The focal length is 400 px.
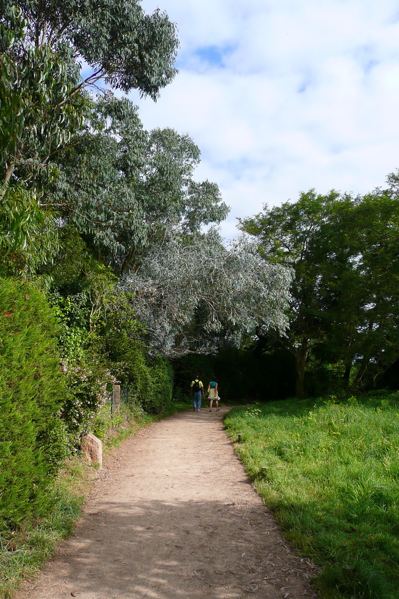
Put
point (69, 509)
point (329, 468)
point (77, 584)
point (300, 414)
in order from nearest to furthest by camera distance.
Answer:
point (77, 584)
point (69, 509)
point (329, 468)
point (300, 414)

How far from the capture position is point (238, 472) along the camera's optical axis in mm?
6648

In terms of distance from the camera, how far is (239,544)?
4.05m

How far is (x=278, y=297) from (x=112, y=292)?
21.3ft

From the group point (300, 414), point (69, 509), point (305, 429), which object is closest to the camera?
point (69, 509)

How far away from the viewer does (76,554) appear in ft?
12.5

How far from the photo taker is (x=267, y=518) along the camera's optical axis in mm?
4673

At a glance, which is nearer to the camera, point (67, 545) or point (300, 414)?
point (67, 545)

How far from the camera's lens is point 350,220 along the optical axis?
1716 cm

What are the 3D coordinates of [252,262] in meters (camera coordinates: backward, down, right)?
(-14.65, -1.35, 1.94)

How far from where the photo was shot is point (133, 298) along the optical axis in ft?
43.4

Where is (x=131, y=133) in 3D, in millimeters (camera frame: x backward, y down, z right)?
(-13893, -5807, -2367)

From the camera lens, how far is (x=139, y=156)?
13759 millimetres

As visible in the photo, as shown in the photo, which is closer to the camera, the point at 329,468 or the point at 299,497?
the point at 299,497

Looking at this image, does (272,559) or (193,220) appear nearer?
(272,559)

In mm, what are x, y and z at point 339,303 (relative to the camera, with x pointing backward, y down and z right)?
(-18526, 194, 6438)

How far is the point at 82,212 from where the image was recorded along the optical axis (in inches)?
476

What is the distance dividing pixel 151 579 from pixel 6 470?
1.50 m

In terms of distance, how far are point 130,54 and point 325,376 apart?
23.0 m

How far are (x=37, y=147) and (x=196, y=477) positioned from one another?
27.1 ft

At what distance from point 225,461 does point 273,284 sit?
8.52 m

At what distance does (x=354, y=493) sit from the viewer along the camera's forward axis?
4.79m

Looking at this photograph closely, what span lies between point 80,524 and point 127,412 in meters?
7.10
